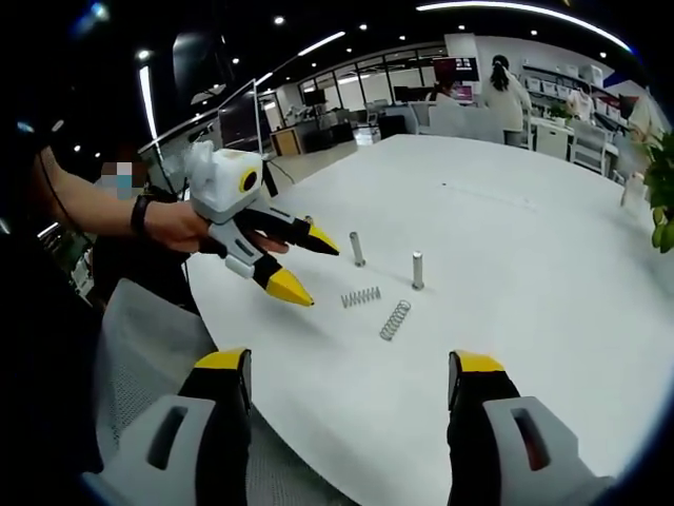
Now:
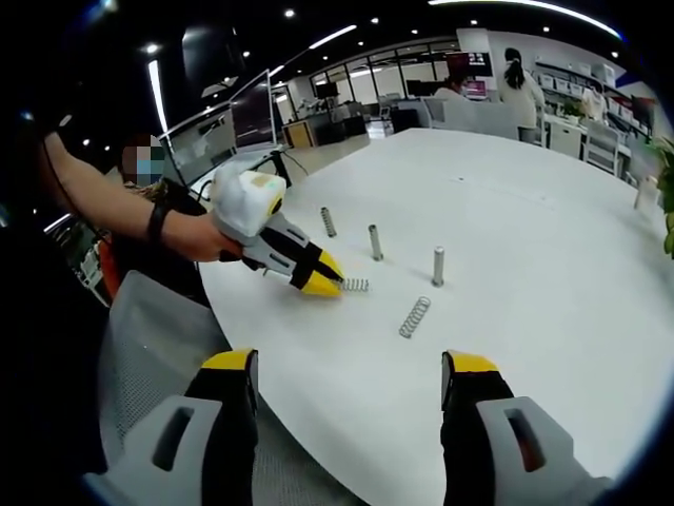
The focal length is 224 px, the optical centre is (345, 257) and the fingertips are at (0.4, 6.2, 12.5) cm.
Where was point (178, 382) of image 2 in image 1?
[170, 387]
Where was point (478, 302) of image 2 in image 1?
[459, 304]
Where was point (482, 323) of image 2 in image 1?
[464, 324]
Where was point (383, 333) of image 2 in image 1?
[365, 337]
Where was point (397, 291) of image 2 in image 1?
[378, 296]
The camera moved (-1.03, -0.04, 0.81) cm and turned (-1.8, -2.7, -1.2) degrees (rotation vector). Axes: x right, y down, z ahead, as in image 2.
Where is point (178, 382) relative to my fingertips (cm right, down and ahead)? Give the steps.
Match in image 1: (170, 387)
Lens distortion: too large to triangulate
Depth by eye ≈ 19.7 cm
Right of the camera ≈ -22.1 cm
Down from the camera ≈ 16.4 cm
From the fingertips = (right, down, depth) - fingertips = (-22.1, 16.4, 19.7) - (0.4, 6.2, 12.5) = (-22.5, 10.2, 7.2) cm
Between the fingers? no
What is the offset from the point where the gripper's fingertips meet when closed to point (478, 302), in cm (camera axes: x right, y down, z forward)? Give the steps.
Match in image 1: (459, 304)
Lens distortion: too large to triangulate
Depth by eye ≈ 23.7 cm
Right of the camera ≈ 16.4 cm
Down from the camera ≈ 5.5 cm
From the fingertips = (right, down, depth) - fingertips = (16.4, 5.5, 23.7) - (0.4, 6.2, 12.5) = (16.0, -0.7, 11.2) cm
Between the fingers? no
